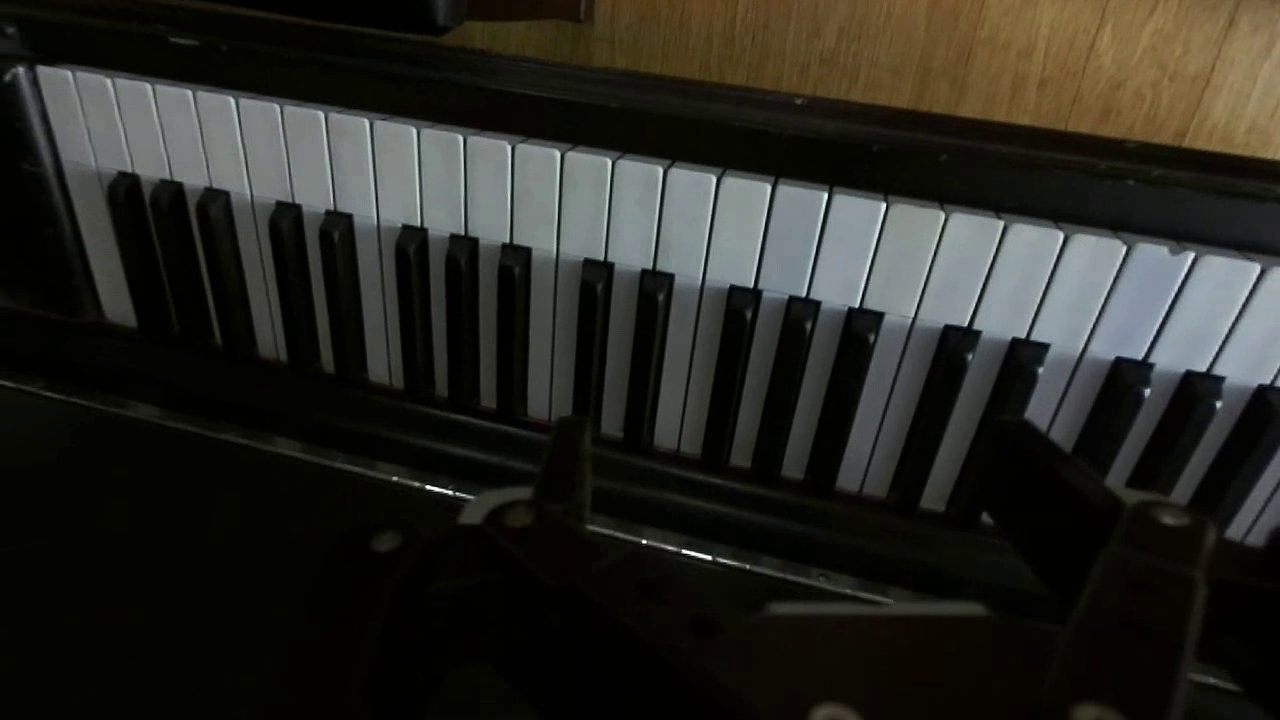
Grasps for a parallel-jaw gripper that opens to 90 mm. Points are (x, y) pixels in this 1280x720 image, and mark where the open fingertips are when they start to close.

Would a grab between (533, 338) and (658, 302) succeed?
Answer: No

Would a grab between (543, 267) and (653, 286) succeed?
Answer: No

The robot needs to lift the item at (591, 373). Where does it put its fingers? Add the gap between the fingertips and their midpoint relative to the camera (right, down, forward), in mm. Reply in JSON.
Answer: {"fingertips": [[588, 409], [596, 255]], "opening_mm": 83, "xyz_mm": [-26, -13, 357]}

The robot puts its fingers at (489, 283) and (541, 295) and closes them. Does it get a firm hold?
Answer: Yes

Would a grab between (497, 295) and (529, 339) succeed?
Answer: No

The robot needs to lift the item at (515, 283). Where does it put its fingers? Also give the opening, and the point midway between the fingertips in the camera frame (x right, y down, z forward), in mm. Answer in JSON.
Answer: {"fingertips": [[489, 325], [538, 337]], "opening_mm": 26, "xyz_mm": [-66, -16, 367]}

